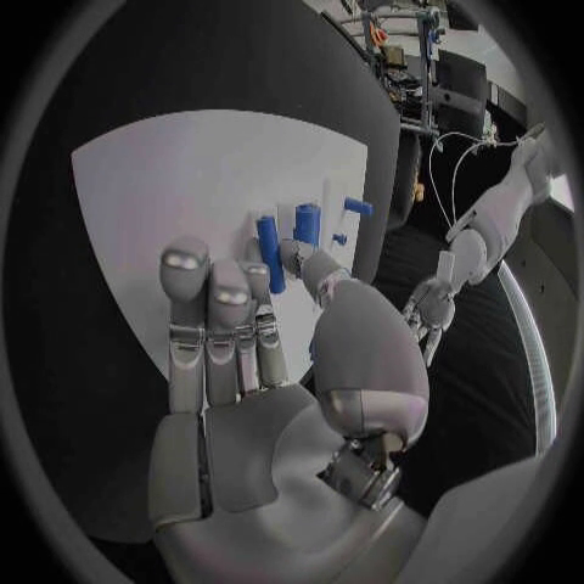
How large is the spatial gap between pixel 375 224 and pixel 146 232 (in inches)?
20.65

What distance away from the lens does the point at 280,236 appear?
15.9 centimetres

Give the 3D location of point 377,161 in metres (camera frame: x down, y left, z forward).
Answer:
(-0.248, -0.217, 0.306)

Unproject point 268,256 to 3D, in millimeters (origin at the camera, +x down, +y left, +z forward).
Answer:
(-23, 15, 133)

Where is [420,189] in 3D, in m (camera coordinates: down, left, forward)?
(-0.935, -1.528, 1.353)

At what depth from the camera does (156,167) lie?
0.215 feet

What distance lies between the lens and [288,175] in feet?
0.459

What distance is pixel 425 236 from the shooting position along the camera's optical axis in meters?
1.884

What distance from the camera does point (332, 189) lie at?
0.196 metres

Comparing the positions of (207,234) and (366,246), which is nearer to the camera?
(207,234)

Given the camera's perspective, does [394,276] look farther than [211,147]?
Yes

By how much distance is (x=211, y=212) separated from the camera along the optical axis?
0.102 meters

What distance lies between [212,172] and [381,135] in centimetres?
40.8

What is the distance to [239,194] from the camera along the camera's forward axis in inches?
4.44

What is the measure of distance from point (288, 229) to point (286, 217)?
1.1 cm

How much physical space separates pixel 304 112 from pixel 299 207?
8.3 cm

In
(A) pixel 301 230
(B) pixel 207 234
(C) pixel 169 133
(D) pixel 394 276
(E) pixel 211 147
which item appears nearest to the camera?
(C) pixel 169 133

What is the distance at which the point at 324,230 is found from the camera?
0.692ft

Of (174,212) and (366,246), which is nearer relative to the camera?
(174,212)

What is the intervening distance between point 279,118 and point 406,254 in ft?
6.664

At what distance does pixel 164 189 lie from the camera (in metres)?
0.074

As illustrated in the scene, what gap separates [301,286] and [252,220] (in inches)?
4.48

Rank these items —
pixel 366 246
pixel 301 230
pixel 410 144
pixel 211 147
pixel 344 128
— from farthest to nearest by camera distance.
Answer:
pixel 410 144, pixel 366 246, pixel 344 128, pixel 301 230, pixel 211 147
